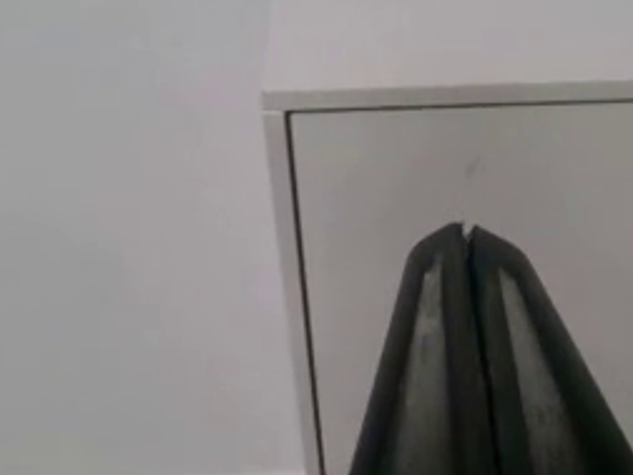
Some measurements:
Is the surface at (435, 129) or the surface at (244, 169) the nearer one? the surface at (435, 129)
How far from the camera would you say the surface at (596, 275) is in centimeters? roughly 42.1 centimetres
quick check: the surface at (327, 229) or the surface at (38, 405) closer to cam? the surface at (327, 229)
Which one is farther, camera-wise: the surface at (101, 358) or the surface at (390, 38)? the surface at (101, 358)
